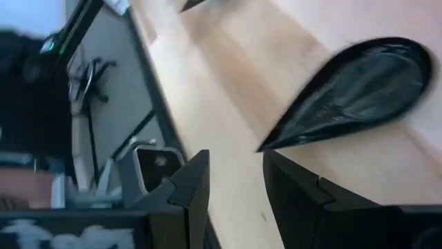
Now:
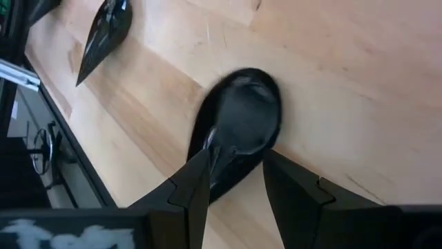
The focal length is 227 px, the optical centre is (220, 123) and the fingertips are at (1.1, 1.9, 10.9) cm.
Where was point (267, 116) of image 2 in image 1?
[399, 92]
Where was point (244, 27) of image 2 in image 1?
out of view
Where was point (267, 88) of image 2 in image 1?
[413, 62]
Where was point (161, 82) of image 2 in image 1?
[274, 32]
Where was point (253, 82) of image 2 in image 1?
[394, 54]
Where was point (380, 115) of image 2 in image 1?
out of view
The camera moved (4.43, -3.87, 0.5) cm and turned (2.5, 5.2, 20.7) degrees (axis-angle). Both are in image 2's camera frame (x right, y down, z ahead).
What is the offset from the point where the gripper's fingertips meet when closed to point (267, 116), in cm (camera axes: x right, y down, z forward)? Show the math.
Same point in image 1: (399, 92)
Lens distortion: small
With the camera's turn undone = (399, 92) rotated by (-2.5, -5.2, -20.7) degrees = (348, 50)
Parallax in x = 348 - 267 = 81 px
Pixels from centre = 348 - 220 = 128 px
Depth = (focal length · move right - pixels from centre · move ahead) / parallax = (227 · 4.43 - 128 · 0.5) / 81 = (1005.61 - 64) / 81 = 941.61 / 81 = 11.6 cm
Right of the camera = (x - centre x) · depth / focal length = (267 - 220) · 11.6 / 227 = 2.4 cm
Down from the camera = (y - centre y) · depth / focal length = (116 - 123) · 11.6 / 227 = -0.4 cm
From the fingertips = (right, down, depth) - fingertips = (2.4, -0.4, 11.6) - (1.1, 1.9, 10.9) = (1.3, -2.3, 0.7) cm
Between the fingers? no
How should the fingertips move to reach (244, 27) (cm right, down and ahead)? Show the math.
Same point in image 1: out of view, so can't triangulate
Depth by eye ≈ 13.1 cm
Right of the camera = (x - centre x) · depth / focal length = (244 - 220) · 13.1 / 227 = 1.4 cm
Down from the camera = (y - centre y) · depth / focal length = (27 - 123) · 13.1 / 227 = -5.5 cm
From the fingertips = (right, down, depth) - fingertips = (1.4, -5.5, 13.1) - (1.1, 1.9, 10.9) = (0.3, -7.4, 2.2) cm
Between the fingers? no
